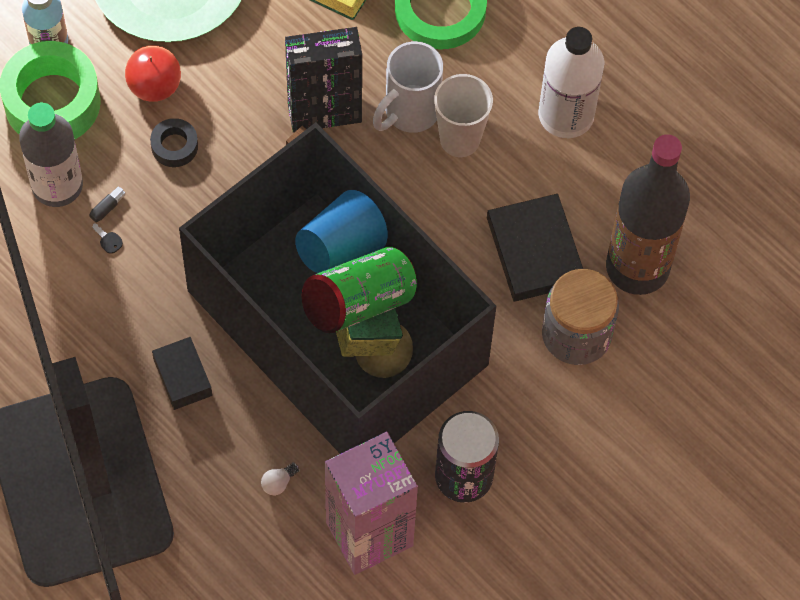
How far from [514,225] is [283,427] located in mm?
363

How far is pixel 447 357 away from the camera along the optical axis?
2795 mm

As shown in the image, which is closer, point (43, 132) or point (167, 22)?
point (43, 132)

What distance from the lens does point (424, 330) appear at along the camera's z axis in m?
2.95

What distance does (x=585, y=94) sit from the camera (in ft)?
9.73

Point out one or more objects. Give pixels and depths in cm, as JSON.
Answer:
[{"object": "box", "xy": [324, 78], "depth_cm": 294.7}, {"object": "monitor", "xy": [50, 476], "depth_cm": 286.2}]

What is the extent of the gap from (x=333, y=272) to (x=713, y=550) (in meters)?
0.53

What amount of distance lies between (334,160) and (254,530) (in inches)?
16.77

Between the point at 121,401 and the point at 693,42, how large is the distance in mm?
828

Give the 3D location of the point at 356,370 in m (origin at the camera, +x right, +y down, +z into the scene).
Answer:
(-0.050, 0.081, 2.929)

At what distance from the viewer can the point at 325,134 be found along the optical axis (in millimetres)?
2864

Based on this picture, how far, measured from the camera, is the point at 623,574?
2.84 metres

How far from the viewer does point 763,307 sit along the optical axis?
9.759 ft

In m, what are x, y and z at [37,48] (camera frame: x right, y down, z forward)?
(-0.432, -0.299, 3.040)

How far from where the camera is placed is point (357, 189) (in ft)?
9.48

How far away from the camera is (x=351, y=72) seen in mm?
2945

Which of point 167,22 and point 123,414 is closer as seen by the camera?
point 123,414
